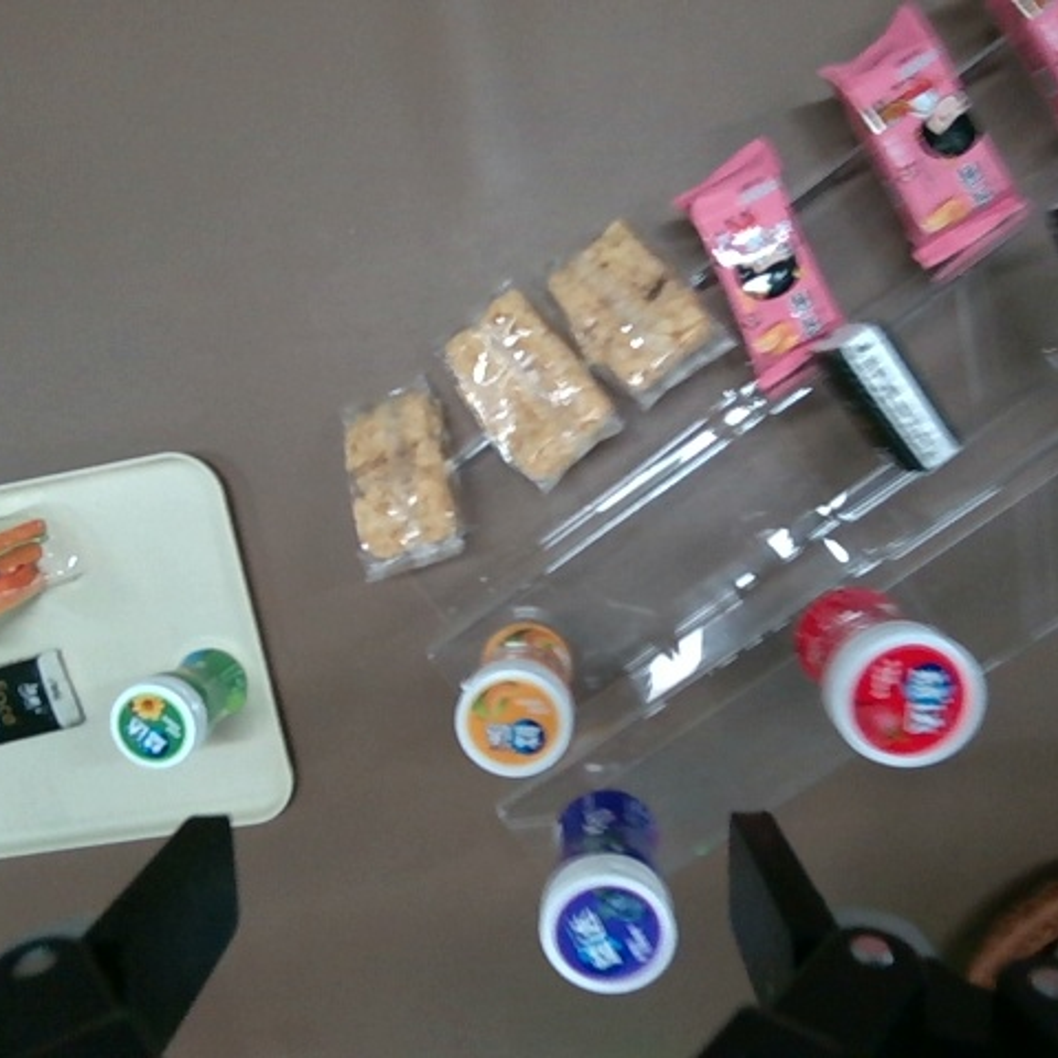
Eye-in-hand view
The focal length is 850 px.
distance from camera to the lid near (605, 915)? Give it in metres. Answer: Depth: 0.345 m.
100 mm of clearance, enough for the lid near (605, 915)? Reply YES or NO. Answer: YES
